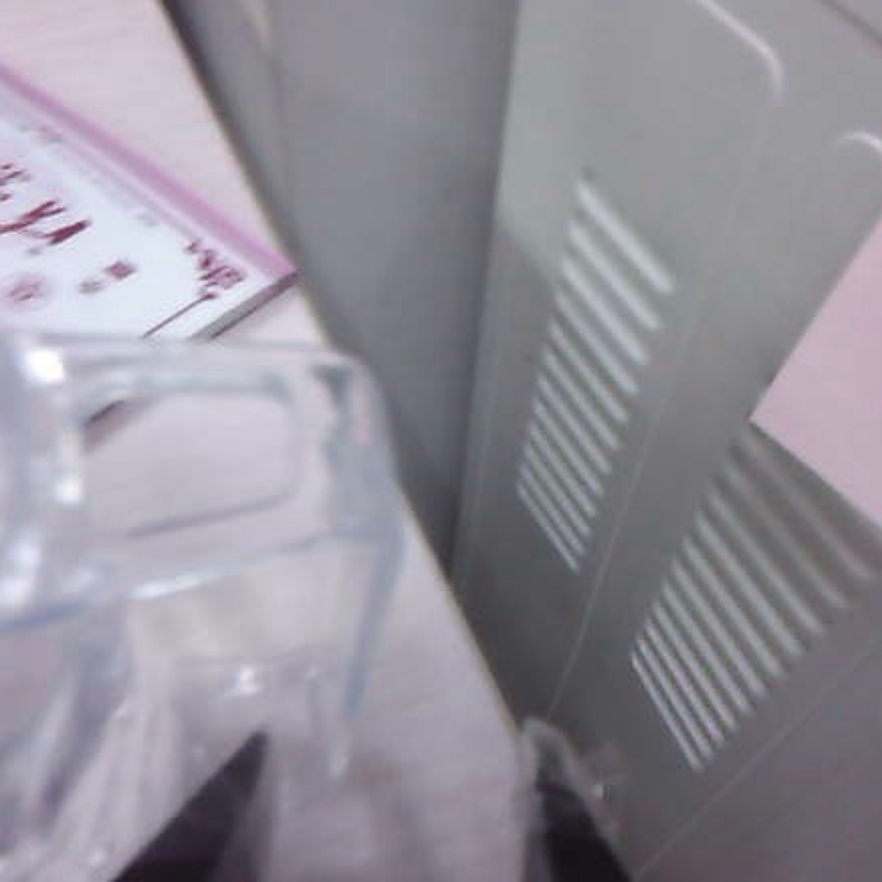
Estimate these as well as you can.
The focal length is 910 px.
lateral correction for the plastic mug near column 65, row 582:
left
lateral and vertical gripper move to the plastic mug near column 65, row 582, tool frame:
62 millimetres left and 23 millimetres down
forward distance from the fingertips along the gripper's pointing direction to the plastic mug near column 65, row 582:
55 millimetres
